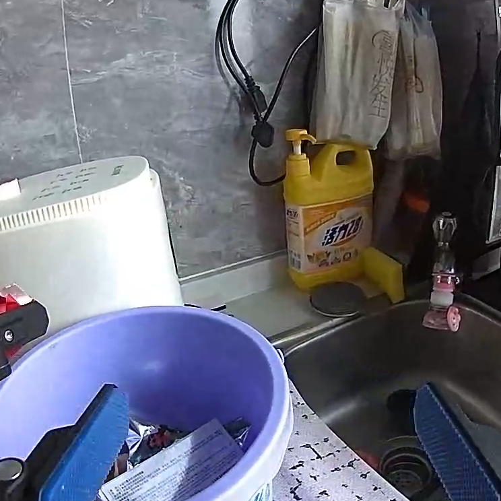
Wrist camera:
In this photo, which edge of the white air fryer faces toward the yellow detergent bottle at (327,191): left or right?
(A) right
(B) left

(A)

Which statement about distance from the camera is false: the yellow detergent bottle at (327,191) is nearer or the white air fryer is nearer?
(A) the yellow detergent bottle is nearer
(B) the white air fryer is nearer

(A)

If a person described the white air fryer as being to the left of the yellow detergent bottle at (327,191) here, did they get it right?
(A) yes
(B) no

(A)

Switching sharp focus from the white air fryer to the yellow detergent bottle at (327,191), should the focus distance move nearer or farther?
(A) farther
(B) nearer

(A)

